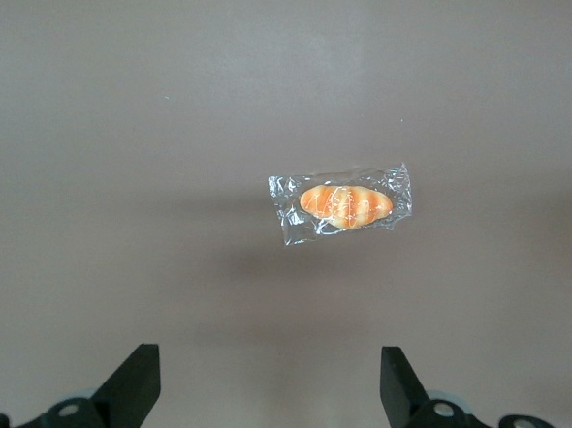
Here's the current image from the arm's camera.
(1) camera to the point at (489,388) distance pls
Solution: Approximately 25.5 inches
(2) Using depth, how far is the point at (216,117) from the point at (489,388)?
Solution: Approximately 25.4 inches
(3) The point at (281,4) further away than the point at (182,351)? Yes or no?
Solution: No
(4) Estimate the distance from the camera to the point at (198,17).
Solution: Approximately 20.0 inches
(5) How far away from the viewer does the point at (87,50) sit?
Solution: Approximately 20.4 inches
